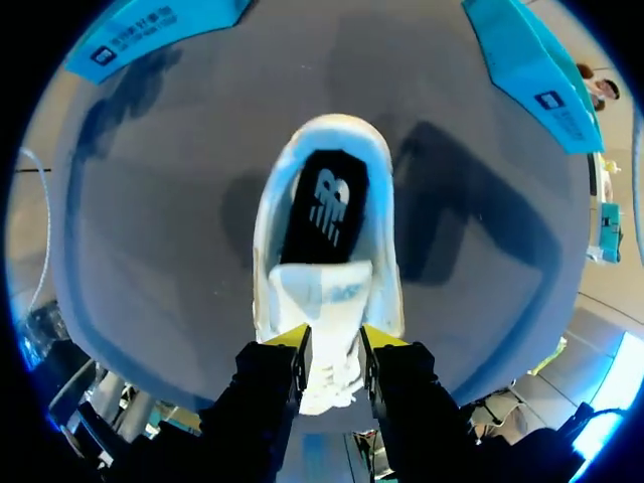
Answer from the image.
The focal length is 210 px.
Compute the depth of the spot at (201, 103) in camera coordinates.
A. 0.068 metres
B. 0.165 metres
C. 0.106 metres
B
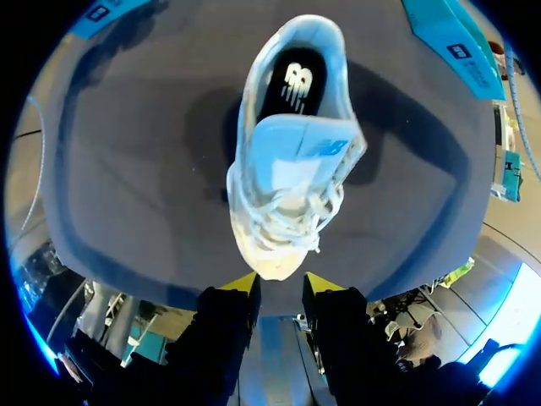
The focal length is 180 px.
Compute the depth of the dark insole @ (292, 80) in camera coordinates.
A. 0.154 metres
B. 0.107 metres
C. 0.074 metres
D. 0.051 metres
A
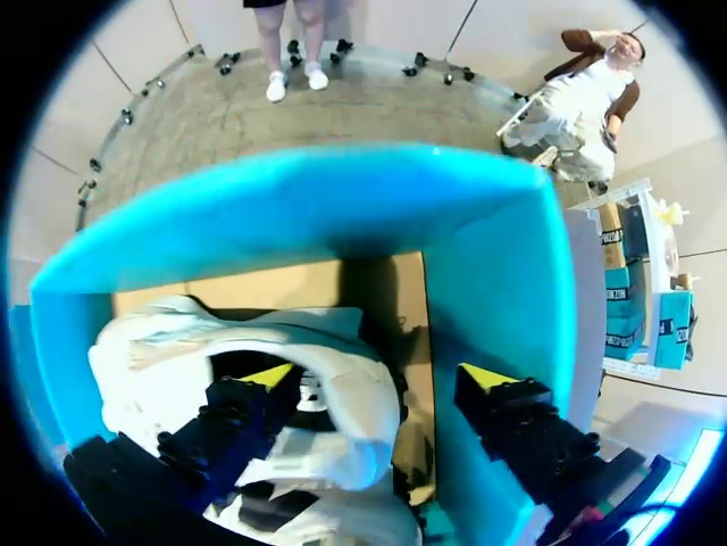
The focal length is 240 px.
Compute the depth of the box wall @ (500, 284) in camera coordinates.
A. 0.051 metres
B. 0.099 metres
B
